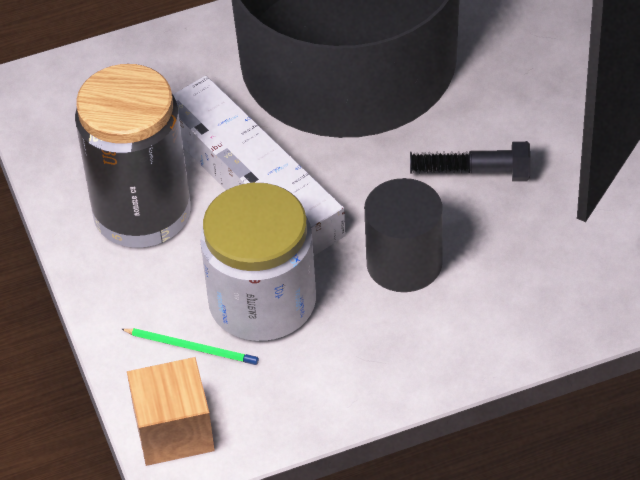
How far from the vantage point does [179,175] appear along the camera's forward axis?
6.139ft

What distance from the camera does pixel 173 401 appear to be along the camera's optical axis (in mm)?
1744

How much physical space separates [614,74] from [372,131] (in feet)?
1.07

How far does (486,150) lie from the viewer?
1.93 metres

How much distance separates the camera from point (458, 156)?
76.11 inches

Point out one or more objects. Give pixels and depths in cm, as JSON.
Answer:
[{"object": "jar", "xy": [258, 261], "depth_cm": 176.5}, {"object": "cylinder", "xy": [403, 234], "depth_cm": 181.8}]

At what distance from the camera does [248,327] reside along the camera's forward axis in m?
1.83

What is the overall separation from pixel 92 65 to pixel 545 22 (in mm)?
410

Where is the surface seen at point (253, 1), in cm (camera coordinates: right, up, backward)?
(-6.0, 21.4, -204.7)

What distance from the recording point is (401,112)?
1971 mm

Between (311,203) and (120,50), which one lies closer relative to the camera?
(311,203)

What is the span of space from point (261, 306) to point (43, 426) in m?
0.95

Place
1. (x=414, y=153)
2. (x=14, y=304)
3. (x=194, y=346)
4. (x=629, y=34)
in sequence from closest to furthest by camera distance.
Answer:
(x=629, y=34), (x=194, y=346), (x=414, y=153), (x=14, y=304)

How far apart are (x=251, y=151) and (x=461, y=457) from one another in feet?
2.70

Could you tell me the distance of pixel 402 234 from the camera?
1.82m

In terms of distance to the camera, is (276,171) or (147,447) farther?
(276,171)

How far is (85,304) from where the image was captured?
187.6 cm

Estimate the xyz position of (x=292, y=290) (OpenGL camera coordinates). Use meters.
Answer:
(-0.022, -0.040, -1.803)
